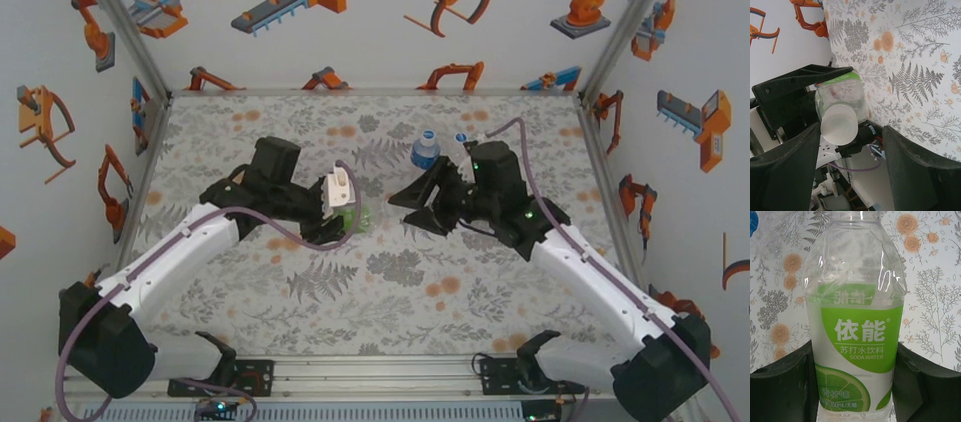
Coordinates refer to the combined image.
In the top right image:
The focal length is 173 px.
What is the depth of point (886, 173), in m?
0.63
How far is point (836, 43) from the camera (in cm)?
66.3
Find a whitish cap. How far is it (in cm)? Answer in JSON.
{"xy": [839, 124], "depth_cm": 14.7}
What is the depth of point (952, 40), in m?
0.28
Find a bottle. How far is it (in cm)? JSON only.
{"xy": [842, 94], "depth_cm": 19.0}
